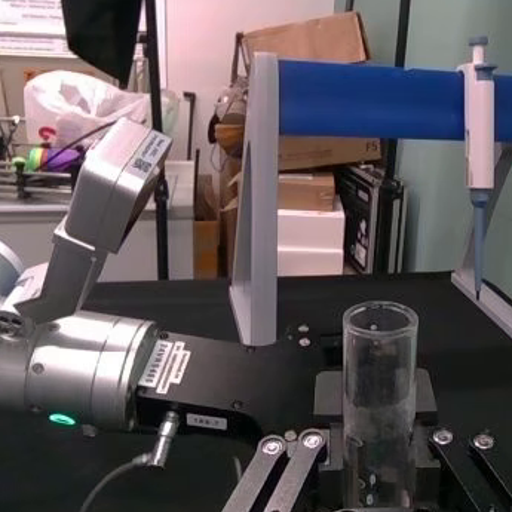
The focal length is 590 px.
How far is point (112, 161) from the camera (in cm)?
22.0
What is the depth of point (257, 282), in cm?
50.8
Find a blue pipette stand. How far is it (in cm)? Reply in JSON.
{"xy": [385, 98], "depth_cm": 55.6}
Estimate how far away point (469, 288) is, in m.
0.715
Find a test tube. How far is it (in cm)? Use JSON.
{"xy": [380, 380], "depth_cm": 14.4}
